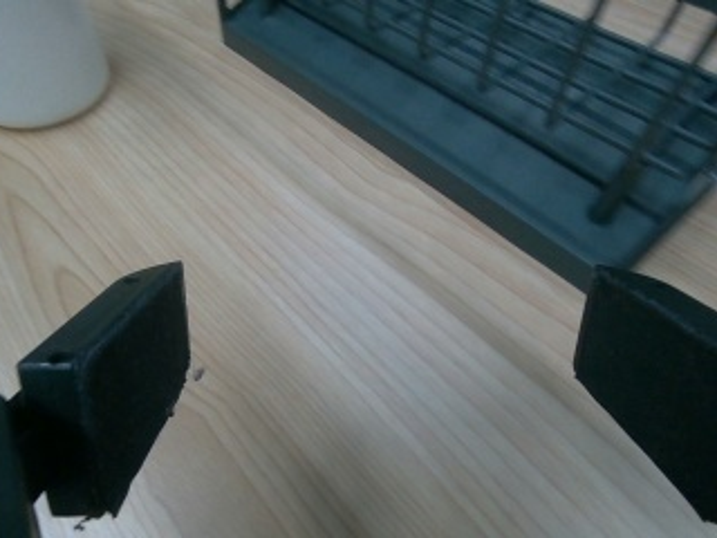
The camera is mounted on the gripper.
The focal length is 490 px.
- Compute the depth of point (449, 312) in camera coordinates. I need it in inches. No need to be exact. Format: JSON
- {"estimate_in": 7}
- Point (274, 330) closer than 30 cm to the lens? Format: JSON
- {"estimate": true}
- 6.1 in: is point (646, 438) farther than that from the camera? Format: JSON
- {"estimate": false}
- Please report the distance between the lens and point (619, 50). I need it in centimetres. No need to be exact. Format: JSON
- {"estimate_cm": 20}
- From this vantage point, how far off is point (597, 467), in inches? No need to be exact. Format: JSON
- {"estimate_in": 6}
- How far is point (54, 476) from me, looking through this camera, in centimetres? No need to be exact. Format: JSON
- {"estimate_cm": 6}
